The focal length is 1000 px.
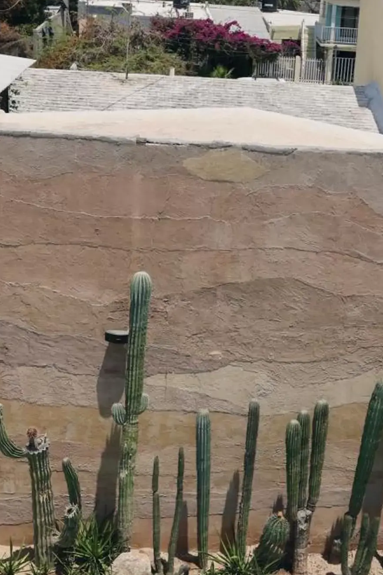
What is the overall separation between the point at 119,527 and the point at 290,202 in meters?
2.99

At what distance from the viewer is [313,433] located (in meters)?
7.81

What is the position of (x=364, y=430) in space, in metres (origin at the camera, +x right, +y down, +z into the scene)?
(1.39, 1.15, 7.93)

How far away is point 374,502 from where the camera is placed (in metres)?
8.28

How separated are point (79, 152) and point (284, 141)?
2594 millimetres

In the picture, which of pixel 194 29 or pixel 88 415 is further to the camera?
pixel 194 29

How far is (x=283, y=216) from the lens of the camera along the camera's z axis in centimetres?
769

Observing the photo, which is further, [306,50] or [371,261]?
[306,50]

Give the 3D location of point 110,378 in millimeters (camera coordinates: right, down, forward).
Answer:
(-645, 730, 8042)

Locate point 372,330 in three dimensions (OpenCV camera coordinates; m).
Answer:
(1.45, 0.35, 7.92)

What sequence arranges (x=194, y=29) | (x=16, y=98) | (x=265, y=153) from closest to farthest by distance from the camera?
(x=265, y=153) < (x=16, y=98) < (x=194, y=29)

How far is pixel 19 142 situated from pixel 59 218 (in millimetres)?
627

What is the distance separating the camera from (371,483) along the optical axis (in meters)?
8.25

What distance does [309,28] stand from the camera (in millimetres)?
37609

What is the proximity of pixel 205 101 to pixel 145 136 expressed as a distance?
12205 millimetres

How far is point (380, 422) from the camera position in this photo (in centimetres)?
772

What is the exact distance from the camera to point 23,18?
4166cm

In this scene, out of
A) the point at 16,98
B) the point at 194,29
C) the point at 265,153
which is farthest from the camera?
the point at 194,29

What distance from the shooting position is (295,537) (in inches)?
316

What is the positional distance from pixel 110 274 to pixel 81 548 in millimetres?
2229

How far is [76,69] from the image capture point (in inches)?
1133

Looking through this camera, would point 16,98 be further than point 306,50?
No

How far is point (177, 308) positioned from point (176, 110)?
5.05 m
